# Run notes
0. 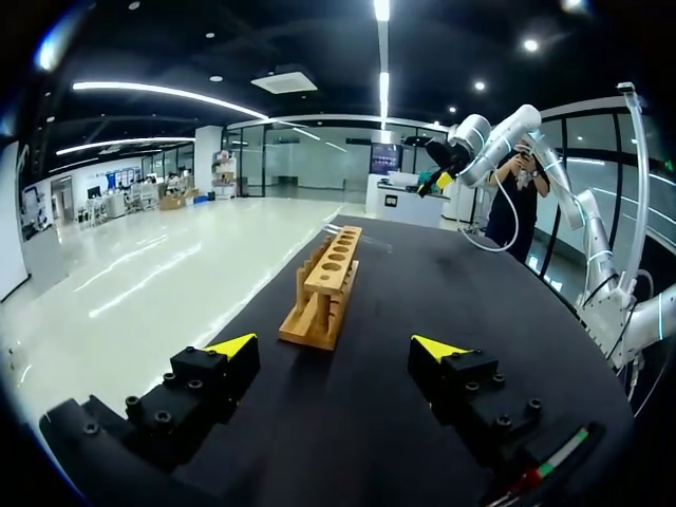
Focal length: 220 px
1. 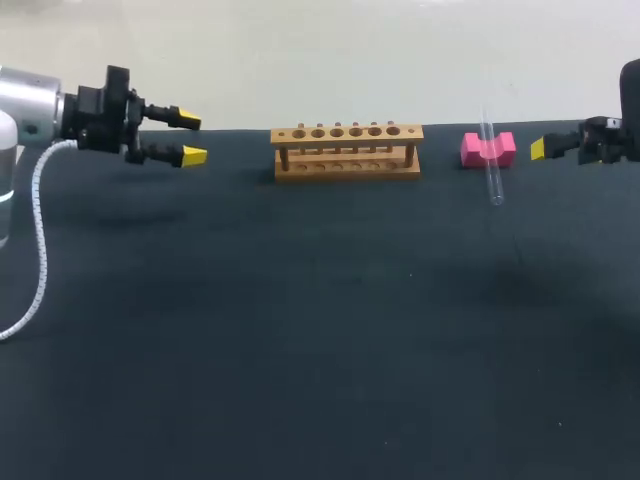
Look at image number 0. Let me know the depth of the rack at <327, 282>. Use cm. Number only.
23.0
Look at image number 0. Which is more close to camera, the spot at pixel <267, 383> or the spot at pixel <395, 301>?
spot at pixel <267, 383>
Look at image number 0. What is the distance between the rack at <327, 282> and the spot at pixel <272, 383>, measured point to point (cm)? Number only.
12.3
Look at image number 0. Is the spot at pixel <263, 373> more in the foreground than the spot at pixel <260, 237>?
yep
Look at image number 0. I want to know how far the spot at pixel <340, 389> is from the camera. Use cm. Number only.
19.6
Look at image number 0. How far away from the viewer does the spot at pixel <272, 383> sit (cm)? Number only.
19.4
